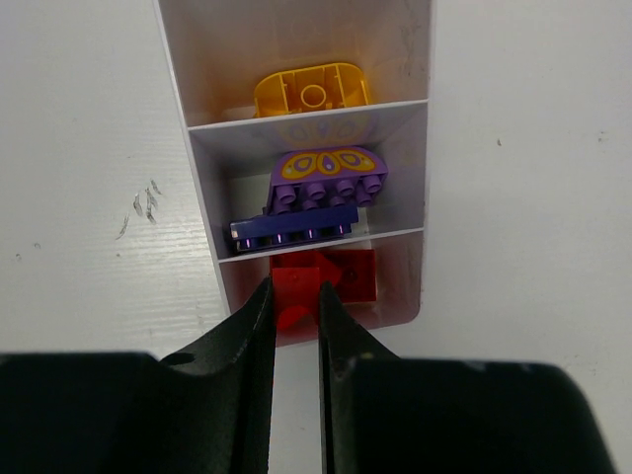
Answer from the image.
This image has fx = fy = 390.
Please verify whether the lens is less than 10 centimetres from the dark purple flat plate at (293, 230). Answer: no
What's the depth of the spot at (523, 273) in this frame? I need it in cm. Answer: 27.7 centimetres from the camera.
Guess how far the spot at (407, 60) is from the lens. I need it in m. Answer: Maybe 0.162 metres.
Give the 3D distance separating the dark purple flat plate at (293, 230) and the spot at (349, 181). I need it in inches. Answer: Straight line: 1.6 inches.
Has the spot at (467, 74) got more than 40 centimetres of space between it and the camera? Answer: no
